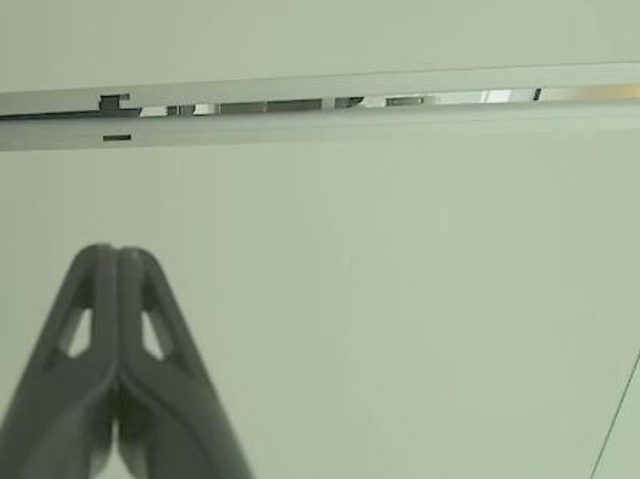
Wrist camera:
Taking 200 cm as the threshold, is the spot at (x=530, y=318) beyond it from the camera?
no

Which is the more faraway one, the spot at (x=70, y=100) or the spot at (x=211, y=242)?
the spot at (x=211, y=242)

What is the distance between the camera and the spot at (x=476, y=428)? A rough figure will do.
118 cm

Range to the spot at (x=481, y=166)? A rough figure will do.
95 cm

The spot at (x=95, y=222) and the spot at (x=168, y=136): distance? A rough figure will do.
15 cm

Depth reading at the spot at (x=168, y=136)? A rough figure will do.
84 cm

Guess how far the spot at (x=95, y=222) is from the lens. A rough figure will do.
87 cm

